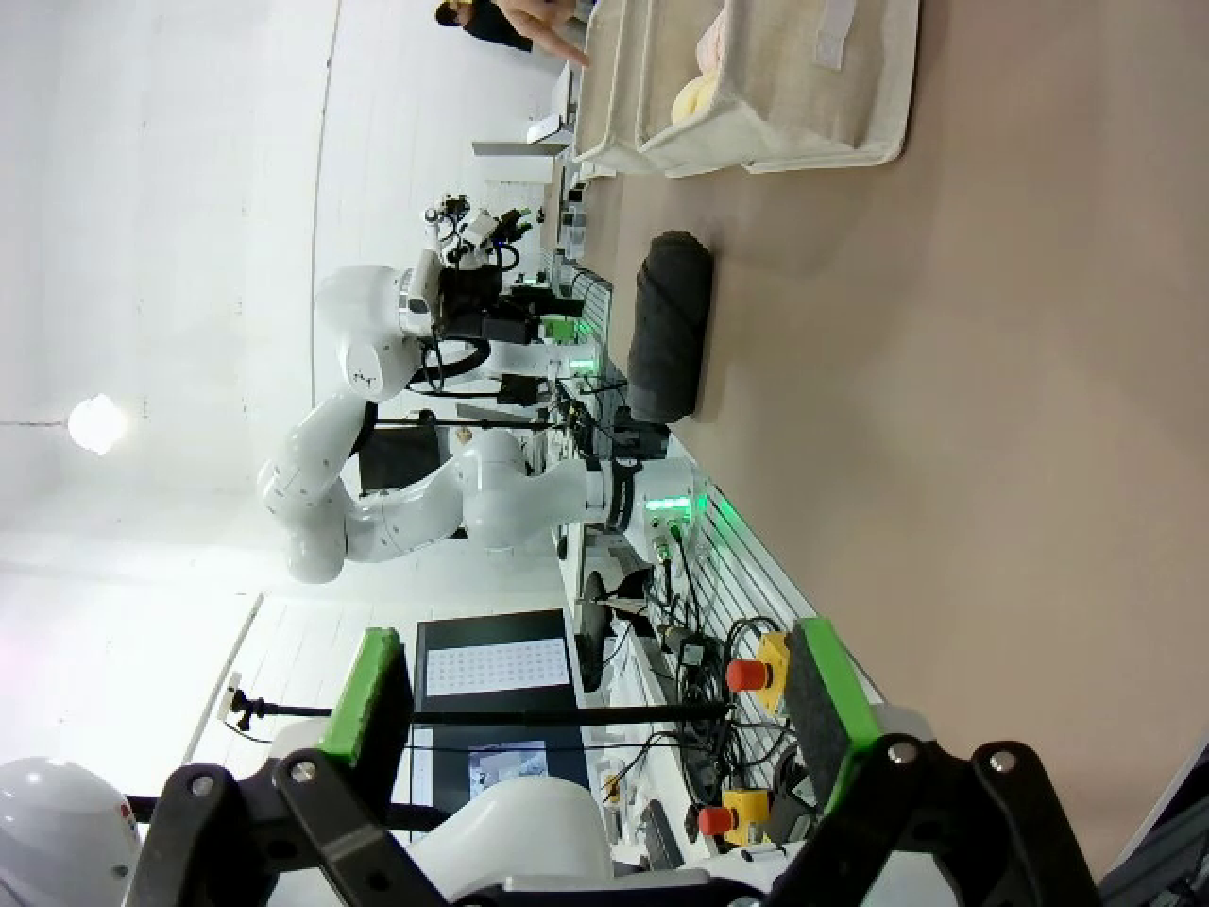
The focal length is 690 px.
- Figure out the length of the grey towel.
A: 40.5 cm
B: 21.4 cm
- B: 21.4 cm
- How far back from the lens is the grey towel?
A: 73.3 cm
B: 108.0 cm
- A: 73.3 cm
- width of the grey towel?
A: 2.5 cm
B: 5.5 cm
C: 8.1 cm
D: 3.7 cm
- C: 8.1 cm
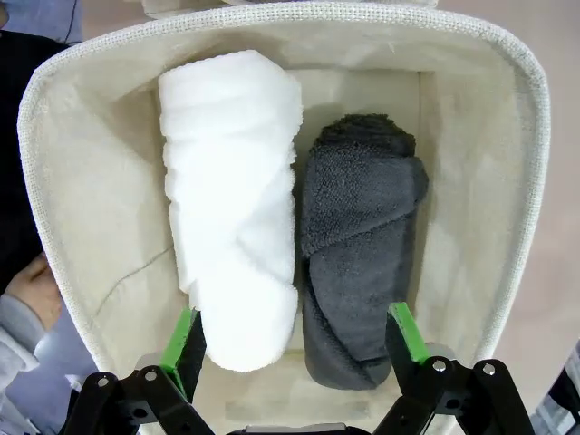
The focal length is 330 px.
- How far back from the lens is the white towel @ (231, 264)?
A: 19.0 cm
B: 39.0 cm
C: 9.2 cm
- A: 19.0 cm
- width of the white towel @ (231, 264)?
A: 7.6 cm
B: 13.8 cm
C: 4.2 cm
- A: 7.6 cm
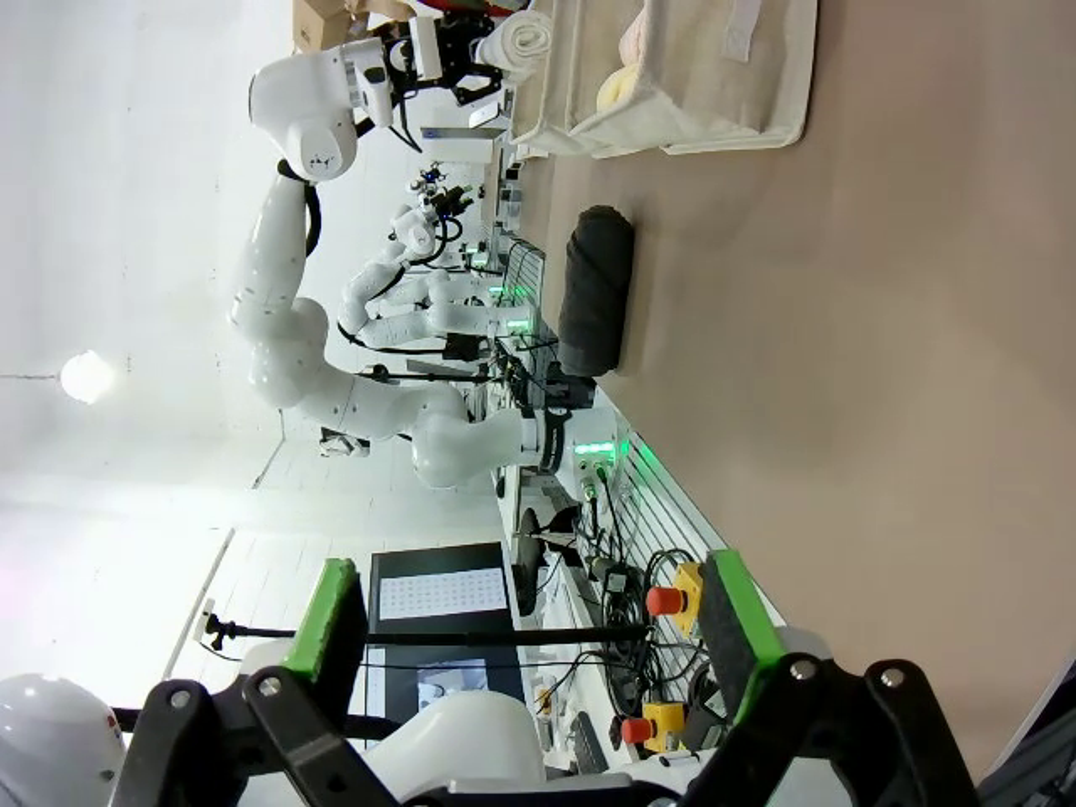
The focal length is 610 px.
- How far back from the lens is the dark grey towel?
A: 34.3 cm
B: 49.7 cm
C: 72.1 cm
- C: 72.1 cm
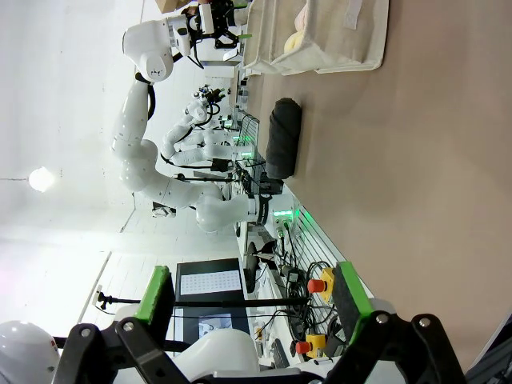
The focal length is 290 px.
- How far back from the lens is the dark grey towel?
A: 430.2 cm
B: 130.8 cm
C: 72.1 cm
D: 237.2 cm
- C: 72.1 cm
